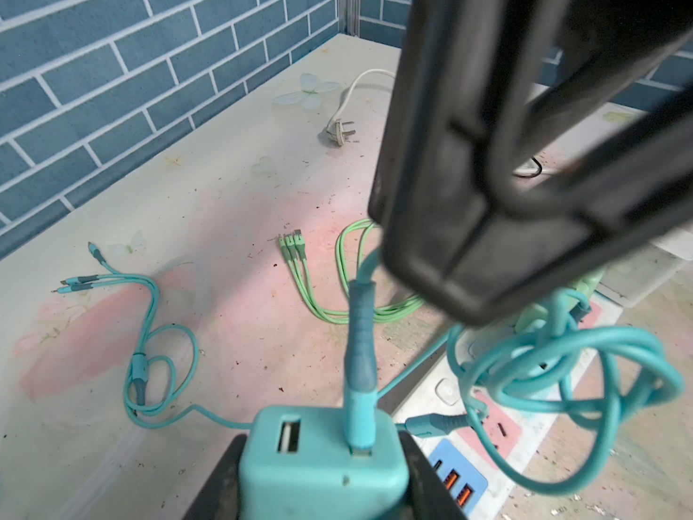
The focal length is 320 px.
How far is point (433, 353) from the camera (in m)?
0.280
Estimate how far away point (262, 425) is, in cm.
8.3
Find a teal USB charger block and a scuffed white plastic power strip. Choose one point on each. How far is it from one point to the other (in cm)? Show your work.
Teal USB charger block: pixel (304, 477), depth ≈ 7.3 cm
Scuffed white plastic power strip: pixel (436, 393), depth ≈ 23.1 cm
Gap in the image plane ≈ 9.8 cm
Depth gap = 23.1 - 7.3 = 15.8 cm
Straight-line distance = sqrt(gap in the image plane^2 + depth gap^2) = sqrt(9.8^2 + 15.8^2) = 18.6 cm
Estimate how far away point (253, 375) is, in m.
0.281
